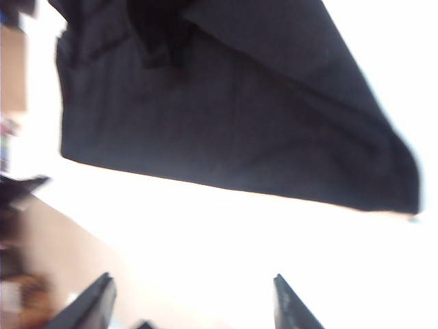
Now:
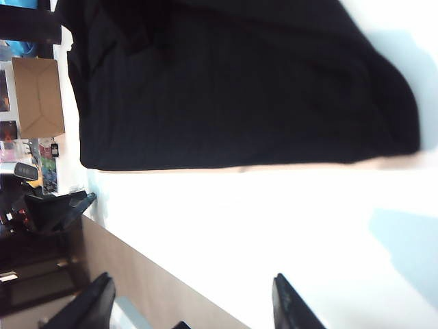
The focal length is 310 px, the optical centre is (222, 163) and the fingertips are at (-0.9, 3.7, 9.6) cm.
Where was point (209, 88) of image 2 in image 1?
[226, 115]
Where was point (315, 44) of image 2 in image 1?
[341, 111]
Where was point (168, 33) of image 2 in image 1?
[185, 53]
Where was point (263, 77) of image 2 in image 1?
[286, 122]
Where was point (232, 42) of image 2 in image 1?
[257, 83]
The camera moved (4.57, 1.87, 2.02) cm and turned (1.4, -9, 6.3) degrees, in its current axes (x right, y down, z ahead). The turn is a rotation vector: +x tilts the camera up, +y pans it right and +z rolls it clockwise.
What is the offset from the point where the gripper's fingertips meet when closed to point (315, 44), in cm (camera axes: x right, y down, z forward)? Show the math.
Match in image 1: (341, 111)
Lens distortion: small
With the camera's turn undone = (341, 111) rotated by (-1.4, 9, -6.3) degrees = (393, 99)
Disparity in x = 393 - 315 = 78 px
Pixels from centre = 393 - 222 = 171 px
Depth = (focal length * move right - pixels from centre * move ahead) / disparity = (310 * 4.57 - 171 * 2.02) / 78 = (1416.7 - 345.42) / 78 = 1071.28 / 78 = 13.7 cm
Right of the camera = (x - centre x) * depth / focal length = (315 - 222) * 13.7 / 310 = 4.1 cm
Down from the camera = (y - centre y) * depth / focal length = (44 - 163) * 13.7 / 310 = -5.3 cm
From the fingertips = (right, down, depth) - fingertips = (4.1, -5.3, 13.7) - (-0.9, 3.7, 9.6) = (5.0, -9.0, 4.1) cm
Would the fingertips close on that exact spot? no
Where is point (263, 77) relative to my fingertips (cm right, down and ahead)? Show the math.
Match in image 1: (286, 122)
Lens distortion: small
With the camera's turn undone = (286, 122) rotated by (-1.4, 9, -6.3) degrees = (334, 118)
Disparity in x = 334 - 263 = 71 px
Pixels from centre = 334 - 222 = 112 px
Depth = (focal length * move right - pixels from centre * move ahead) / disparity = (310 * 4.57 - 112 * 2.02) / 71 = (1416.7 - 226.24) / 71 = 1190.46 / 71 = 16.8 cm
Right of the camera = (x - centre x) * depth / focal length = (263 - 222) * 16.8 / 310 = 2.2 cm
Down from the camera = (y - centre y) * depth / focal length = (77 - 163) * 16.8 / 310 = -4.7 cm
From the fingertips = (right, down, depth) - fingertips = (2.2, -4.7, 16.8) - (-0.9, 3.7, 9.6) = (3.1, -8.4, 7.2) cm
Would the fingertips close on that exact spot? no
